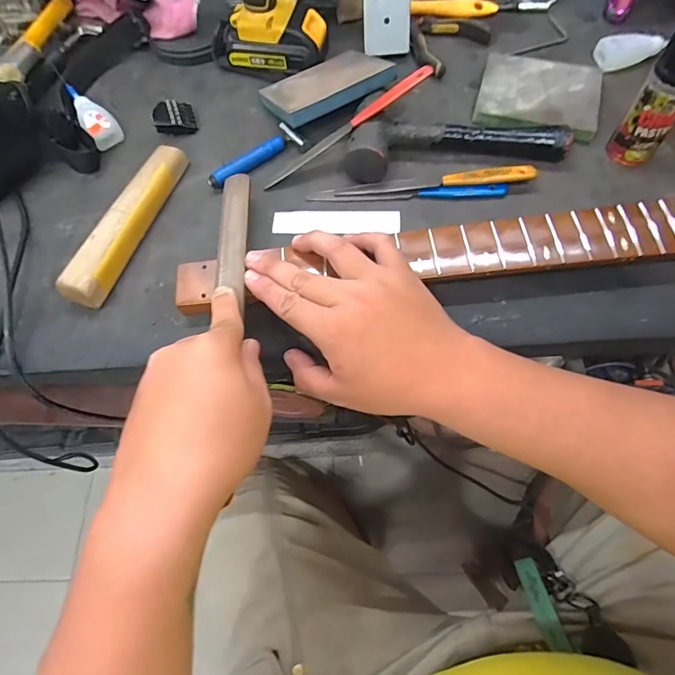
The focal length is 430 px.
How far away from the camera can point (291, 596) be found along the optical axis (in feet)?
1.396

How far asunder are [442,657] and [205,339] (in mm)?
376

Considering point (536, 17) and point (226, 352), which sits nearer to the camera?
point (226, 352)

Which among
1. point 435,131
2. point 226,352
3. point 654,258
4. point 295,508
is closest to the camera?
point 226,352

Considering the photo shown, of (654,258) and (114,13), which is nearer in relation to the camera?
(654,258)

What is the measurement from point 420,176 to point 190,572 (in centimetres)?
37.4

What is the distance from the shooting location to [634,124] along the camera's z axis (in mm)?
383

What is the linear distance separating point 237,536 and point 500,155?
485 mm

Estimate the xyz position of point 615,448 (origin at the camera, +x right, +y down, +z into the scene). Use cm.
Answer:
(16.8, 6.7, 26.0)

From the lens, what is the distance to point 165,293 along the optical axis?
0.384m

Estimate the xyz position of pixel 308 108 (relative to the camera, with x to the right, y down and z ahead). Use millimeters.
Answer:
(-29, -224, 418)

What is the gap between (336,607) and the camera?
0.429 meters

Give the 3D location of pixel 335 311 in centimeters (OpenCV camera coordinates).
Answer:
(-0.1, -1.9, 30.3)

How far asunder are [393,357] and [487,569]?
2.725ft

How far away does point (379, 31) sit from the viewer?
47.0 cm

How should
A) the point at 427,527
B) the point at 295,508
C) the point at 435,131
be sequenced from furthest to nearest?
the point at 427,527, the point at 295,508, the point at 435,131

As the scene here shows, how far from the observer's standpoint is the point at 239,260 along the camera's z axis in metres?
0.354

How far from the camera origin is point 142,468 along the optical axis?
22.3cm

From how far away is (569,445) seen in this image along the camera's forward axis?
0.269m

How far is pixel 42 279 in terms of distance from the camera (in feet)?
1.284

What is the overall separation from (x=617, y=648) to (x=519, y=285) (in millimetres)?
340

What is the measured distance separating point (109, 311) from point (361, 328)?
0.767 ft
